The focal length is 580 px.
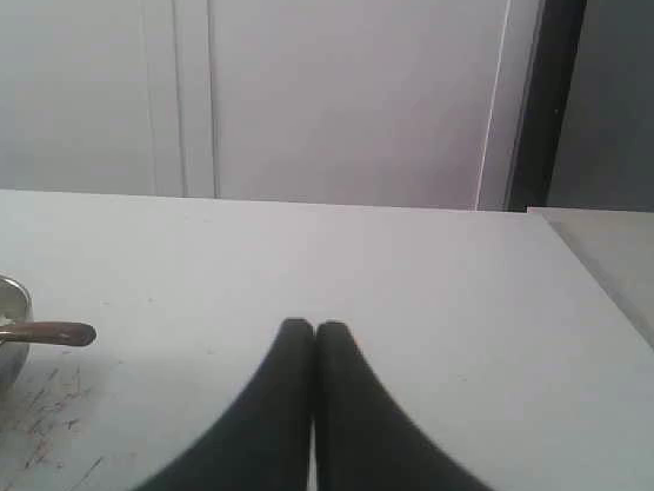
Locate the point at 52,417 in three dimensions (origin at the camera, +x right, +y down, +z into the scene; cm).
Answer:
(-18.0, 11.2, 38.8)

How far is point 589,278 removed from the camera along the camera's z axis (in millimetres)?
542

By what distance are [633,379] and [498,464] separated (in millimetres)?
136

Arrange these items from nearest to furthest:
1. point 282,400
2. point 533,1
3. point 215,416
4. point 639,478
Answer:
1. point 282,400
2. point 639,478
3. point 215,416
4. point 533,1

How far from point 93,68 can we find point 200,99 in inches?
5.75

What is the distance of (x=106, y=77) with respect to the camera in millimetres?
760

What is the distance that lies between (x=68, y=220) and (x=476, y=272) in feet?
1.519

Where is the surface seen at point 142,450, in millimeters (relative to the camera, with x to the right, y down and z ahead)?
(-112, 124, 363)

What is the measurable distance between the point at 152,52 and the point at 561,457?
651 mm

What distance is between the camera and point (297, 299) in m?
0.512

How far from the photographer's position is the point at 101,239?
2.060 ft

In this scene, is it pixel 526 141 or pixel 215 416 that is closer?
pixel 215 416

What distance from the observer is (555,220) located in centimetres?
66.9

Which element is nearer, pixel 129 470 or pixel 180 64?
pixel 129 470

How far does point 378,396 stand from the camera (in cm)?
8.7

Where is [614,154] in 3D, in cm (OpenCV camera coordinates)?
(37.5, -11.9, 76.6)

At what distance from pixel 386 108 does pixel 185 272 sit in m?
0.359

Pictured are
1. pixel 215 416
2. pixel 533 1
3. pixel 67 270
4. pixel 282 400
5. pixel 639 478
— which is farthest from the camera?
pixel 533 1

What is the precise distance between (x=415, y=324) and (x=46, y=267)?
36.5cm

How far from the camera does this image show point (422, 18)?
708 mm

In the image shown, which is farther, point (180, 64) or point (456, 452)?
point (180, 64)

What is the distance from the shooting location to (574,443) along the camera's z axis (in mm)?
367

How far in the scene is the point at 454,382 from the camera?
0.416 meters
